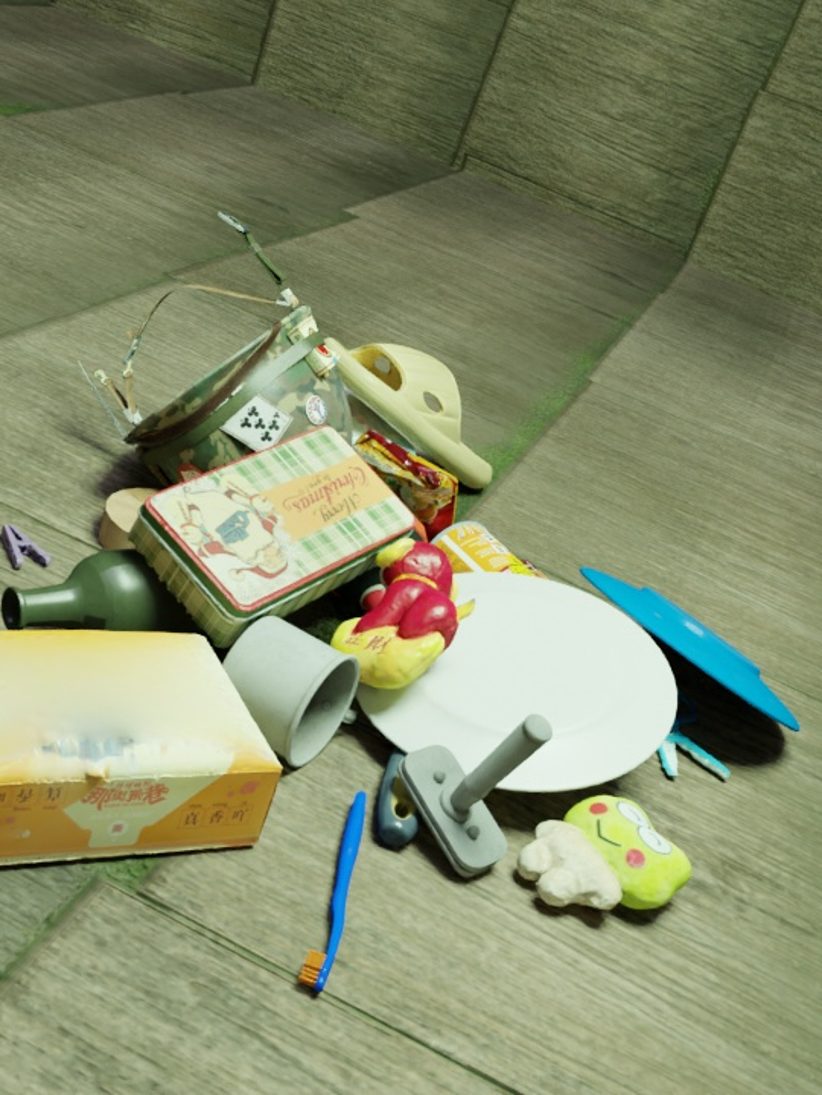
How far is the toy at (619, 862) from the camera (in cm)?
92.5
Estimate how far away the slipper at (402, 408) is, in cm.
137.3
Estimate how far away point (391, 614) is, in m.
0.97
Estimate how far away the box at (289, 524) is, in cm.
101.9
